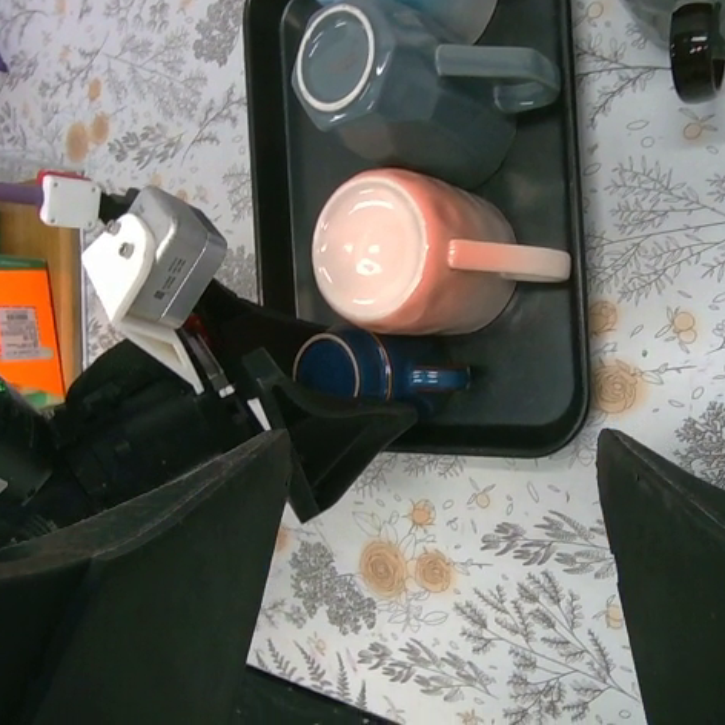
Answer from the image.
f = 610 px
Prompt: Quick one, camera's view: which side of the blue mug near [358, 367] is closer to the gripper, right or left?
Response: right

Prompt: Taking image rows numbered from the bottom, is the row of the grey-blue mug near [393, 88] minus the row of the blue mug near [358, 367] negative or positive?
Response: positive

